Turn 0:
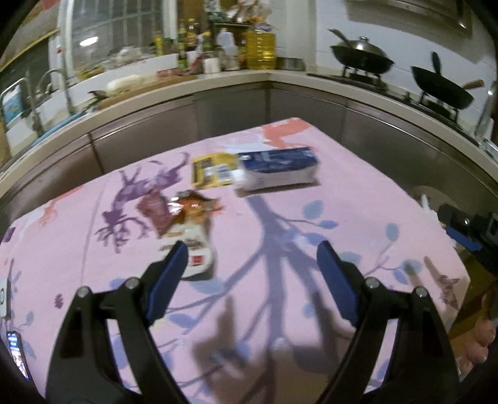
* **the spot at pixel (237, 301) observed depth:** 7 inches
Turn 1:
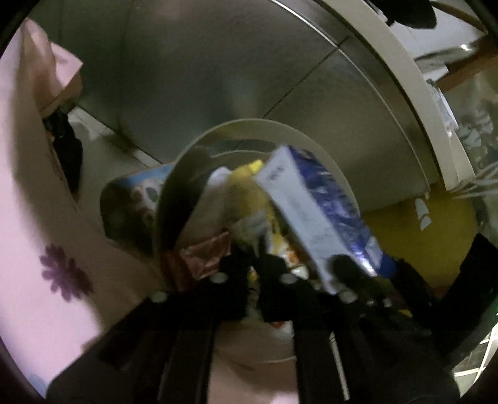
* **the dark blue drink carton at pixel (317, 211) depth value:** 5 inches
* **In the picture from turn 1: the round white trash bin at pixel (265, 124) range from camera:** 7 inches
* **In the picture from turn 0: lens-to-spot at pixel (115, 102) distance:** 18 inches
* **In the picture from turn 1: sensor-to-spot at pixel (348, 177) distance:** 15 inches
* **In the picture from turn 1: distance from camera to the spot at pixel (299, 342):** 2 inches
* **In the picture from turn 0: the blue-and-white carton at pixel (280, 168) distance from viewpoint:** 10 inches
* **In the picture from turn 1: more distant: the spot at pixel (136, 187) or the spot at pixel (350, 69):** the spot at pixel (136, 187)
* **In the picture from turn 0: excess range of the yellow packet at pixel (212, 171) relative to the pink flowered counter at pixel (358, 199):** 2 inches
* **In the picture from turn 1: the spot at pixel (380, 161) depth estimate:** 12 inches
